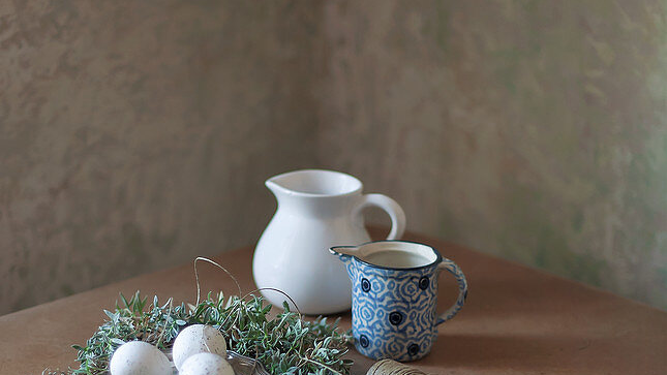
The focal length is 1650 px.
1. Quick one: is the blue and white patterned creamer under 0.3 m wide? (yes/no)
Yes.
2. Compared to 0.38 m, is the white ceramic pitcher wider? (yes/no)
No.
